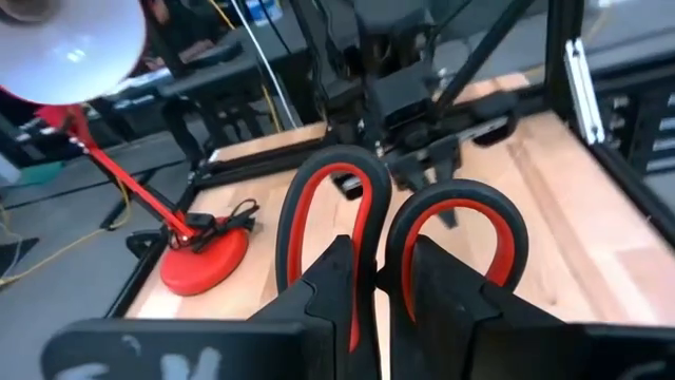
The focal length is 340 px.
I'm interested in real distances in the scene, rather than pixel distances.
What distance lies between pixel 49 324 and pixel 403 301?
105.76 inches

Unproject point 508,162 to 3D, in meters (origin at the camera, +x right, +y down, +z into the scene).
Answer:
(0.258, -0.048, 0.520)

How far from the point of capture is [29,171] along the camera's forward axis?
421.9 cm

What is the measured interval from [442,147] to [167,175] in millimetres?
3249

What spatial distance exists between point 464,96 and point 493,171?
0.226 meters

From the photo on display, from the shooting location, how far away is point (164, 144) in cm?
377.6

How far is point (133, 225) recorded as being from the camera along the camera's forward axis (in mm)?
2586

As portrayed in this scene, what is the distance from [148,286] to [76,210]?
3365 mm

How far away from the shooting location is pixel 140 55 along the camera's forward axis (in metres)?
0.325

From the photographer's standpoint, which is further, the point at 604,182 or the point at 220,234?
the point at 220,234

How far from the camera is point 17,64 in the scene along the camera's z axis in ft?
0.903

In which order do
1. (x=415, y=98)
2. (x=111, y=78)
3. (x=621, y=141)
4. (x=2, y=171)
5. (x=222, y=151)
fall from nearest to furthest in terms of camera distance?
(x=415, y=98) < (x=111, y=78) < (x=621, y=141) < (x=222, y=151) < (x=2, y=171)

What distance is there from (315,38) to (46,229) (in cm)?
366.1

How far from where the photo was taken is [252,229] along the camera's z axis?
0.574m

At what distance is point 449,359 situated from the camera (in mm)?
67

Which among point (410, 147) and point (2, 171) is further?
point (2, 171)

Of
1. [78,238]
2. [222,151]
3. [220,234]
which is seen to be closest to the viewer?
[220,234]

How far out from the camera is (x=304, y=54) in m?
0.901

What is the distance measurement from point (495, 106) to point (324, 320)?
0.306 m

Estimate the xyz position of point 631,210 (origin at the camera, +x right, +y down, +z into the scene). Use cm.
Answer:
(34.0, 2.0, 39.5)

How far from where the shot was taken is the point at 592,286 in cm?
34.4

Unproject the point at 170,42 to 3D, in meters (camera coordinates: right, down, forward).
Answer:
(-0.495, -0.438, 0.983)
